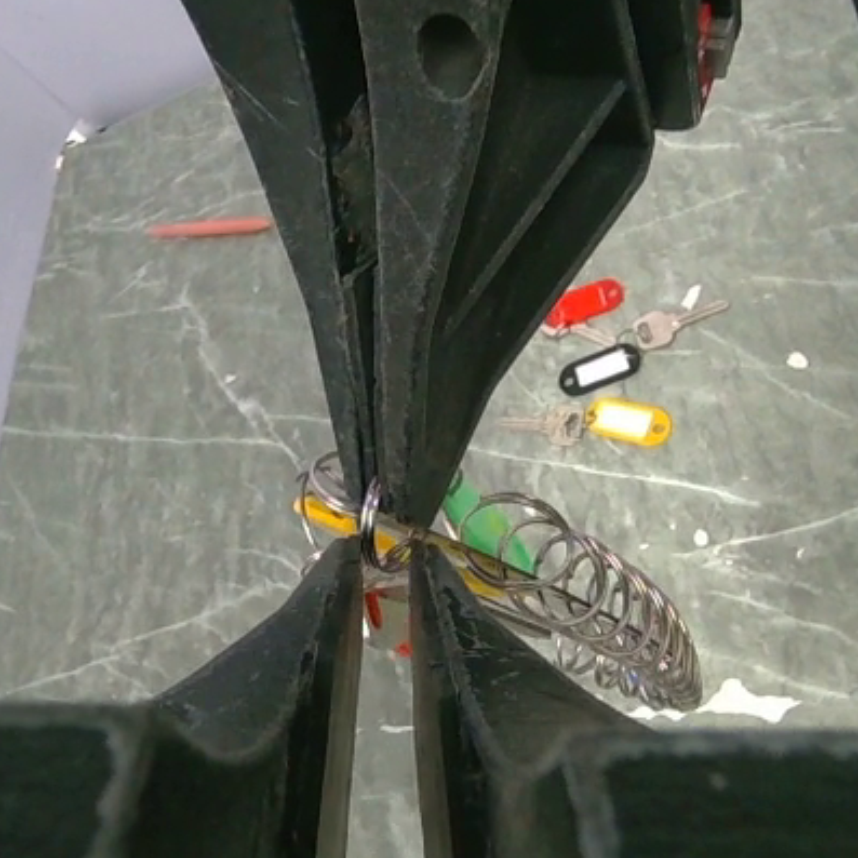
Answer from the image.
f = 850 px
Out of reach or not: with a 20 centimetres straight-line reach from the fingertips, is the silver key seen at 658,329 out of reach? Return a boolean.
True
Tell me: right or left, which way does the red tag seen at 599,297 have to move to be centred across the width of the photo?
left
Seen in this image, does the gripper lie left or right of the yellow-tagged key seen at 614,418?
left
